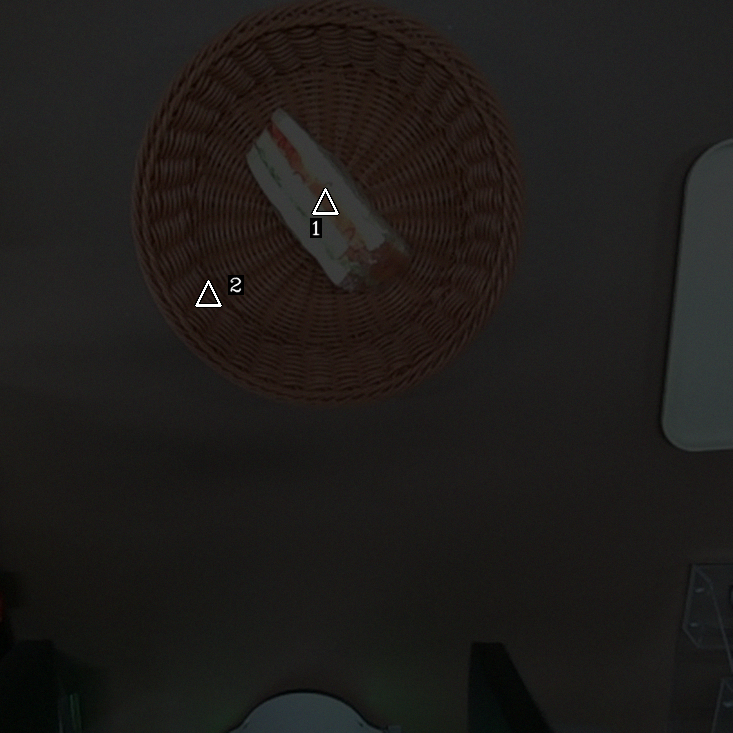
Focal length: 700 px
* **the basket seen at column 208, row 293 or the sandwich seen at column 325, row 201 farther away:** the basket
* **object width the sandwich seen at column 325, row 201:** 0.054 meters
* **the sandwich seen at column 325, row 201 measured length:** 0.144 meters
